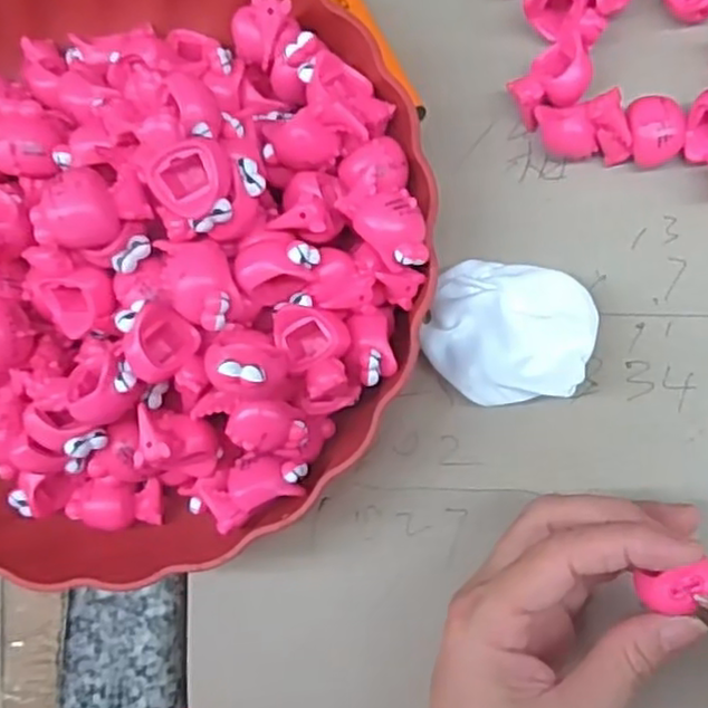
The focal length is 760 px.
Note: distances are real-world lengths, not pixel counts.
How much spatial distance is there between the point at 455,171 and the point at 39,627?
0.850 feet

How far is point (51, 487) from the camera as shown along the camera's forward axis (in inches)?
12.45

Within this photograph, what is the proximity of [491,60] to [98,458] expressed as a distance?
0.23 m

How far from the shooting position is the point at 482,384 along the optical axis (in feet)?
0.95

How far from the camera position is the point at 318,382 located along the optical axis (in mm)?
264

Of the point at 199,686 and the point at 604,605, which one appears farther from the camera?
the point at 199,686

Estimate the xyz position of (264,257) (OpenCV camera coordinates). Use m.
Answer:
(-0.028, -0.031, 0.264)

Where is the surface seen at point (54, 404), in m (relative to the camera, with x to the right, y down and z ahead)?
(-0.102, 0.020, 0.280)

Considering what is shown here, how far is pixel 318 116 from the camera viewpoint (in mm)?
271

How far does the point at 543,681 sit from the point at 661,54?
0.25m

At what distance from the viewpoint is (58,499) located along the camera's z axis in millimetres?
318

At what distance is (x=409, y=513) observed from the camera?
30.8cm

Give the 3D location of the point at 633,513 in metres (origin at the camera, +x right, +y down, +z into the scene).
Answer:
(0.094, 0.054, 0.238)

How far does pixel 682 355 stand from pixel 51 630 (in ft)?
0.93

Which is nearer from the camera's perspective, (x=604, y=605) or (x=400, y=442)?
(x=604, y=605)

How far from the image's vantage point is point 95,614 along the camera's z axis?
33.0 centimetres

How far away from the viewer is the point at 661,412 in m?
0.29

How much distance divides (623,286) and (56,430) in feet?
0.72

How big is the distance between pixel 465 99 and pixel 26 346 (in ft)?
0.65

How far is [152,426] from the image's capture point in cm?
27.6
